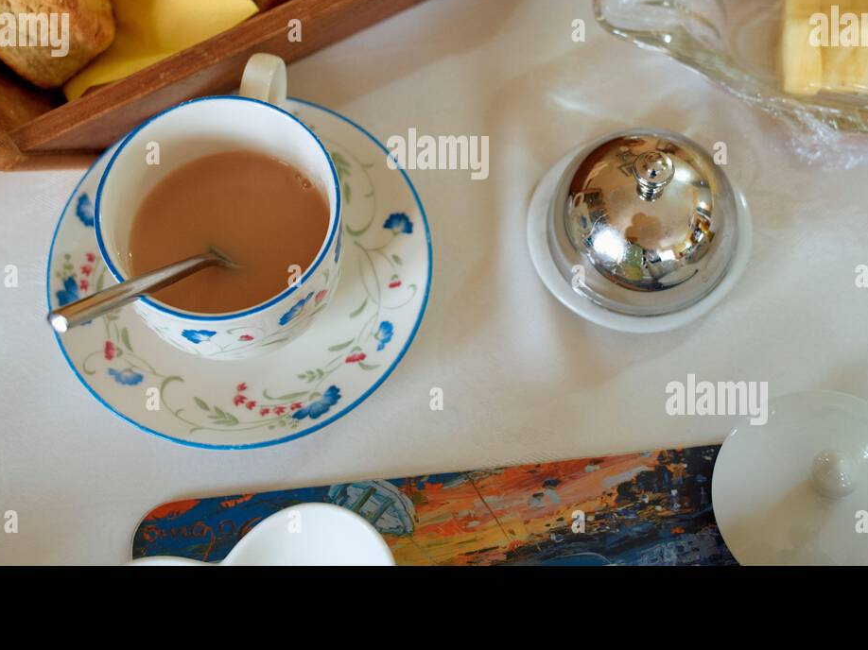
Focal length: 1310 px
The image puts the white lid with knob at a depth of 45.9 cm.
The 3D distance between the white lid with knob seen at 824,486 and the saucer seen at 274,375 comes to 20.0 cm.
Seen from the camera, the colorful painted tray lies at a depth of 47.5 cm.
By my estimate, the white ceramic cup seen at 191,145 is 46.1 cm from the camera.
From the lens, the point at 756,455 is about 47.0 cm away.
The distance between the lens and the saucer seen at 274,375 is 48.2 cm.
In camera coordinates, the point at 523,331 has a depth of 50.2 cm.
